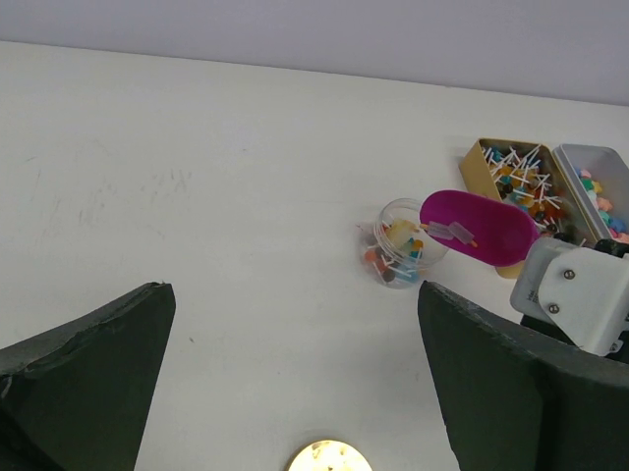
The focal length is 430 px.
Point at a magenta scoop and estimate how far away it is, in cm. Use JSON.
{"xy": [492, 223], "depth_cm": 39.8}
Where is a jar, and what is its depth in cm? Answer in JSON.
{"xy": [400, 250], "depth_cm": 47.1}
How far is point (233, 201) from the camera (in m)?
0.507
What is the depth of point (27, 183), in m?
0.471
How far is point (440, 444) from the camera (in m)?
0.399
